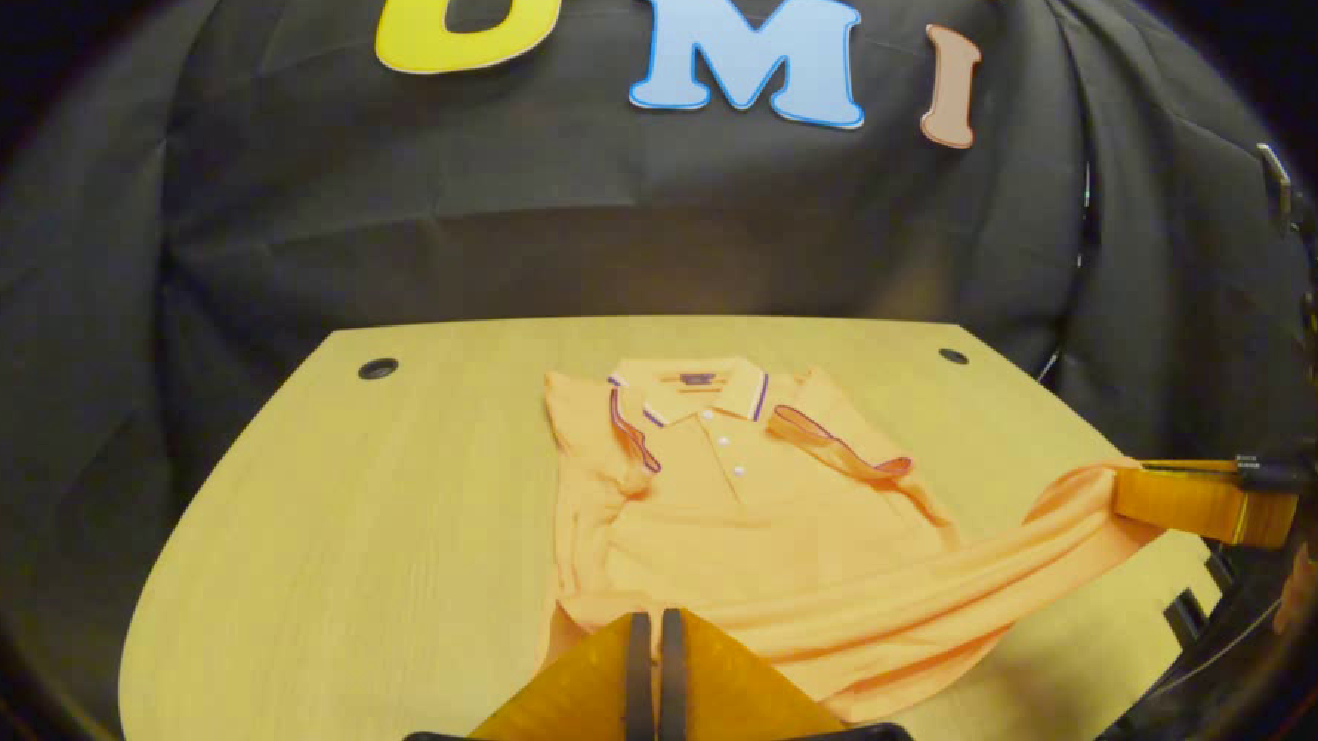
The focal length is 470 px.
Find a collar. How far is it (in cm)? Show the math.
Pixel: (721, 385)
Edge pixels: (641, 392), (768, 389)
Span in the image = √((768 − 641)² + (392 − 389)²) = 127 px
Actual span ≈ 14.9 cm
Depth = focal length × actual span ÷ span in the image = 470 × 14.9 ÷ 127 = 55.1 cm
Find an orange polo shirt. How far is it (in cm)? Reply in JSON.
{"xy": [747, 513], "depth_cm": 37.0}
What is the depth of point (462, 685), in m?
0.23
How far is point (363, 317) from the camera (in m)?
0.70
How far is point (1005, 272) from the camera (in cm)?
71.7
